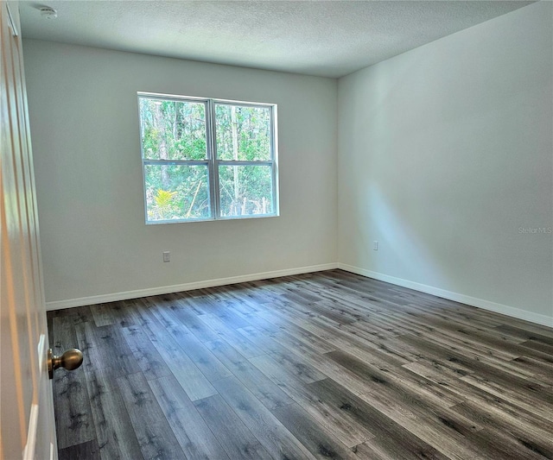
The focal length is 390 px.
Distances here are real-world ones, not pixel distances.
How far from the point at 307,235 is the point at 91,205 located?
2.79 meters

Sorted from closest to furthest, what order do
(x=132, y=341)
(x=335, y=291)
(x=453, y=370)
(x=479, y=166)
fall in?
1. (x=453, y=370)
2. (x=132, y=341)
3. (x=479, y=166)
4. (x=335, y=291)

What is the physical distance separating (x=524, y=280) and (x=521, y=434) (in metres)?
1.93

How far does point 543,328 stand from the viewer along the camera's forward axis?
10.7ft

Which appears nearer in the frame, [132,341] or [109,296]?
[132,341]

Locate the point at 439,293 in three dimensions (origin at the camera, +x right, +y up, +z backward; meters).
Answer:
(1.78, -0.69, -4.22)

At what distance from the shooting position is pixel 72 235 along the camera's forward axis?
399 centimetres

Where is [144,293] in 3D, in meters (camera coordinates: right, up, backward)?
(-1.51, -0.72, -4.41)

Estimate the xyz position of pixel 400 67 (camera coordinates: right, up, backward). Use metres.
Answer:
(1.43, 1.88, -4.46)

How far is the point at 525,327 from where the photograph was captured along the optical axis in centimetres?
329

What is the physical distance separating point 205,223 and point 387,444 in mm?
3365

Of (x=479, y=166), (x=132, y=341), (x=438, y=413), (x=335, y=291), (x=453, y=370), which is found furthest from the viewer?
(x=335, y=291)

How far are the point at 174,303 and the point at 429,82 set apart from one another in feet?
11.9

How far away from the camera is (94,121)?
402 cm

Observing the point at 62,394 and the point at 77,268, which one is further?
the point at 77,268

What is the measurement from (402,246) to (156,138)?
3.15 metres

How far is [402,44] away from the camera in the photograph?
13.5 ft

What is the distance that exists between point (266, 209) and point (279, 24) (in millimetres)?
2349

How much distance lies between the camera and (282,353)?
2879mm

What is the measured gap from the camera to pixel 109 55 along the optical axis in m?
4.03

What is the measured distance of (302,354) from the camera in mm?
2852

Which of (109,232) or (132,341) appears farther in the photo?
(109,232)

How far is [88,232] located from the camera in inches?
160
